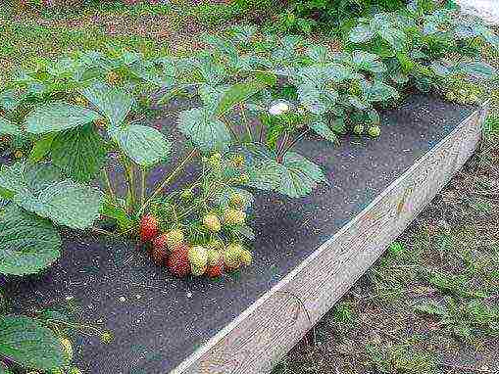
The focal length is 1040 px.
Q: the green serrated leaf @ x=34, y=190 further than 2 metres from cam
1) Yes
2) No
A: 2)
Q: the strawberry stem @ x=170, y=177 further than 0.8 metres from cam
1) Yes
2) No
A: 1)
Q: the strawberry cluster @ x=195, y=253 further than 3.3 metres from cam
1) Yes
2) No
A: 2)
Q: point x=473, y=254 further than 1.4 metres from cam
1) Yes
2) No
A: 1)
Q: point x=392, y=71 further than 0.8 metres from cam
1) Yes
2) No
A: 1)
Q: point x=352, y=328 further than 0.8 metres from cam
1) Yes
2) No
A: 1)
